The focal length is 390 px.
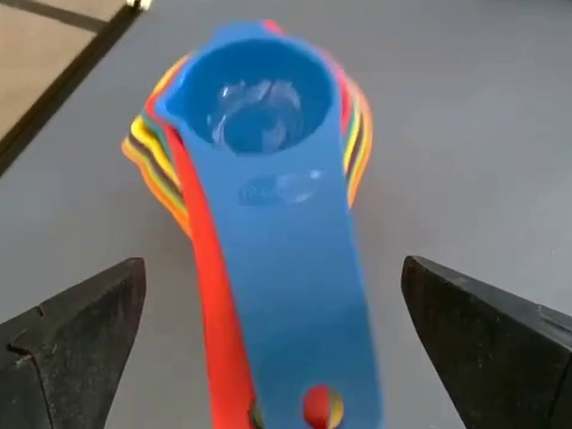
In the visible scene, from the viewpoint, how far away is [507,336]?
0.07m

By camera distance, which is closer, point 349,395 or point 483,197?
point 349,395

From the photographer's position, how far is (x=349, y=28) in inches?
9.23

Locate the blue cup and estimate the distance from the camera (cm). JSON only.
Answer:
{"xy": [255, 101], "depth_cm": 12.0}

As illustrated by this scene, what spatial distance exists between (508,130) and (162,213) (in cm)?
17.4

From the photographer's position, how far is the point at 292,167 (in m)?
0.10

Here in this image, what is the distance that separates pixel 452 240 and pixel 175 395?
0.13m

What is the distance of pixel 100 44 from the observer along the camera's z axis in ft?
0.74

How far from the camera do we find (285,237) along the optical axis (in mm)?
94

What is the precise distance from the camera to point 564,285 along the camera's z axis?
0.17 meters

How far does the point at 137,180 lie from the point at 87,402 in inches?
5.03

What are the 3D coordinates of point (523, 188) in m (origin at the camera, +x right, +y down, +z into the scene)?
(0.108, -0.012, 0.189)

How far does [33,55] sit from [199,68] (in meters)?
0.17

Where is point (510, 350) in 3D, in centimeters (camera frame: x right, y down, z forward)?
(4.0, 2.5, 7.5)

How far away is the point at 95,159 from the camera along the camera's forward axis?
189 mm

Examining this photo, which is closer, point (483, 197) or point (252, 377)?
point (252, 377)

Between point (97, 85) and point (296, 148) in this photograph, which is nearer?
point (296, 148)

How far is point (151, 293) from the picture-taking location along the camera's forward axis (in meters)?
0.16
